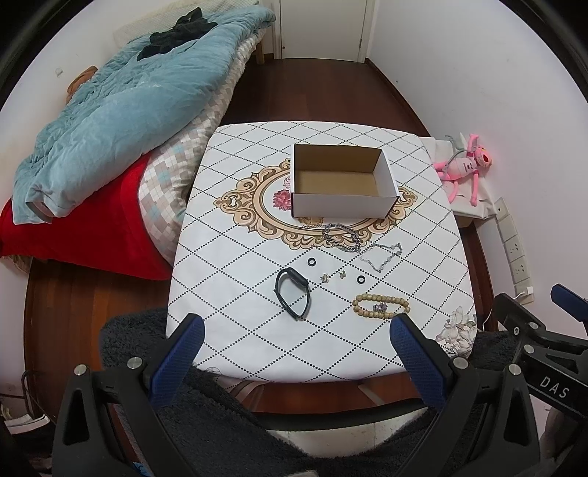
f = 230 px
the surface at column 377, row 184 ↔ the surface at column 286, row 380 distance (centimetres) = 39
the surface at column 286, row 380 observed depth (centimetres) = 29
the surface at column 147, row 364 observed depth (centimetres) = 6
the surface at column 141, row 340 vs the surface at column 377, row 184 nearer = surface at column 141, row 340
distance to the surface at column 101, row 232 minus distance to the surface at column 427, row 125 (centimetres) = -64
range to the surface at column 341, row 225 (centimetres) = 39
